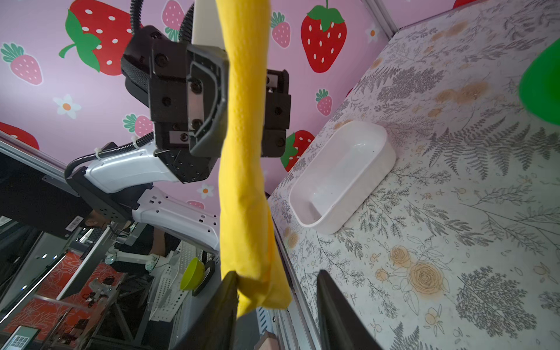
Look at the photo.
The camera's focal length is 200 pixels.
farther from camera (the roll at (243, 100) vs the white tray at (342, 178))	The white tray.
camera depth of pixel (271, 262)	3.5 inches.
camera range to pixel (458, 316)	8.6 inches.
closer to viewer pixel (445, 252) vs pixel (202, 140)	Pixel (202, 140).
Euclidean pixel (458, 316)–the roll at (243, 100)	12.5 inches.
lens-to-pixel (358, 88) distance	25.9 inches.
